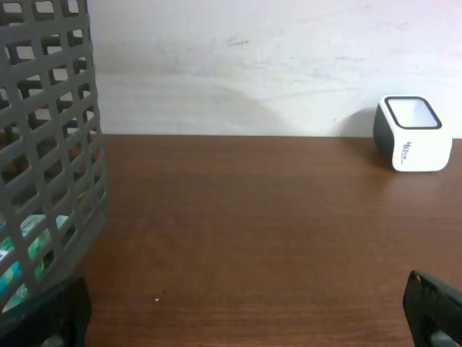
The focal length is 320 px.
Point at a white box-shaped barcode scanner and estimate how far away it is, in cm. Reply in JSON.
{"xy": [411, 133], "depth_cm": 47.7}
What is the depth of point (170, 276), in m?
0.32
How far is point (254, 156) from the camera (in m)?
0.55
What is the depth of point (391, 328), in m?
0.27
